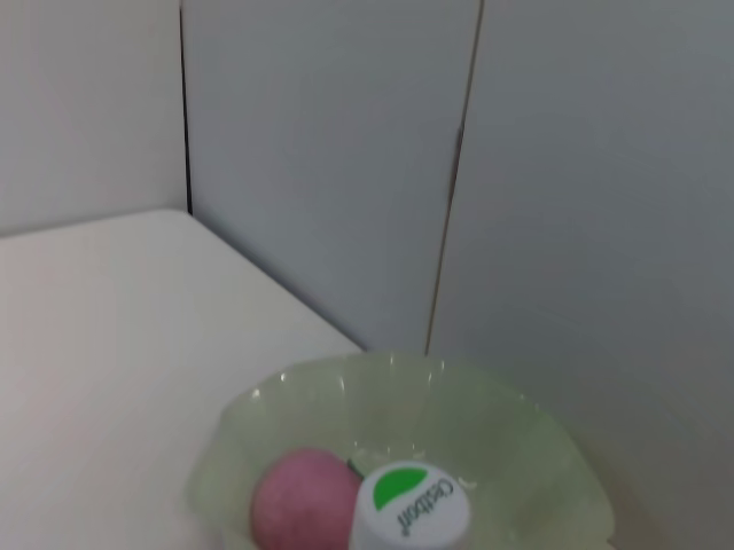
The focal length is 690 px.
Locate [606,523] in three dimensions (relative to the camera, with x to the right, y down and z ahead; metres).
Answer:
(0.117, 0.125, 0.356)

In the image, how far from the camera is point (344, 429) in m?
0.446

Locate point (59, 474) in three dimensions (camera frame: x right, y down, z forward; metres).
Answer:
(-0.188, 0.118, 0.418)

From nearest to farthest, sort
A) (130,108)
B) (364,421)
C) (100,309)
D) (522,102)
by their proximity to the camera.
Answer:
1. (522,102)
2. (364,421)
3. (100,309)
4. (130,108)

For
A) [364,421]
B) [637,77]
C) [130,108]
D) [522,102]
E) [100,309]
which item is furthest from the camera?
[130,108]

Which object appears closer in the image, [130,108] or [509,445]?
[509,445]

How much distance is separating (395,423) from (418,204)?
5.78 inches

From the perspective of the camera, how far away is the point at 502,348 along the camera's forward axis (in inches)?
17.35

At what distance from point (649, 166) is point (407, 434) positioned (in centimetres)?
22.5

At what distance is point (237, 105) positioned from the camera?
63.3 cm

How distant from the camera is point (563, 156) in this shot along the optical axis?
0.369m

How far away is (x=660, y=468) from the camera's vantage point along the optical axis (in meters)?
0.372

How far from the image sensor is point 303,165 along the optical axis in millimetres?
571

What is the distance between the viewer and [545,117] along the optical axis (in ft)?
1.222

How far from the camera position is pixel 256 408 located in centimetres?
41.3

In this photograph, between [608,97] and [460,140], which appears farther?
[460,140]

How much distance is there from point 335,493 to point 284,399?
0.093 meters

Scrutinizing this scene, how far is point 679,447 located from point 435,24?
274 millimetres

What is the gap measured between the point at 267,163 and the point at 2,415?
29.0cm

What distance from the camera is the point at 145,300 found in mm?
595

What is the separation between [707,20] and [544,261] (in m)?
0.149

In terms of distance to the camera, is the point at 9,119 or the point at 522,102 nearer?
the point at 522,102

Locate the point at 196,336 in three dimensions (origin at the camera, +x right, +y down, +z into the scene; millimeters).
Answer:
(-142, 48, 556)
